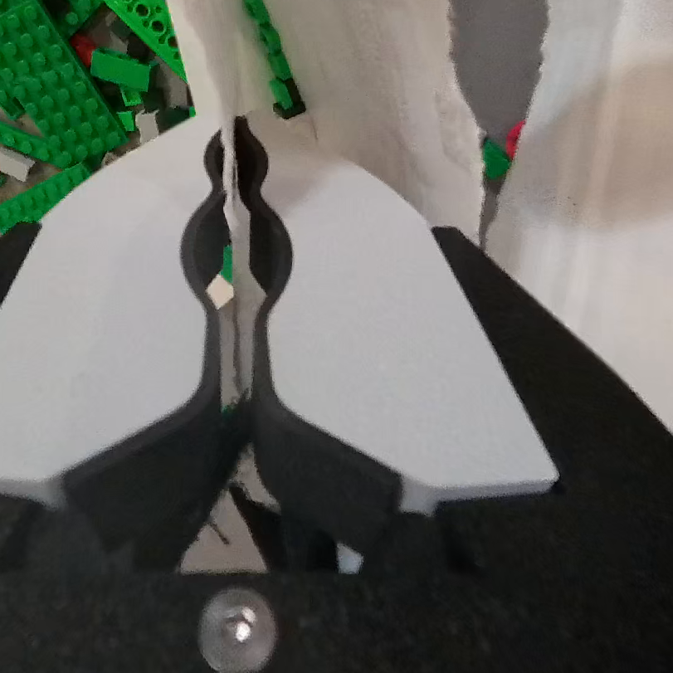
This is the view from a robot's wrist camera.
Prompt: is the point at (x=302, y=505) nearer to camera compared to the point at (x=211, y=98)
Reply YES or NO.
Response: YES

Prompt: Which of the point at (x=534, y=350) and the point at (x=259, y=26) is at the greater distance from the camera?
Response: the point at (x=259, y=26)

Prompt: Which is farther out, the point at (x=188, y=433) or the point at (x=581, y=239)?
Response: the point at (x=581, y=239)

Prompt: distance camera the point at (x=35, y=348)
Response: approx. 75 millimetres

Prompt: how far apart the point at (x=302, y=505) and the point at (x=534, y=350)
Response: approx. 32 millimetres

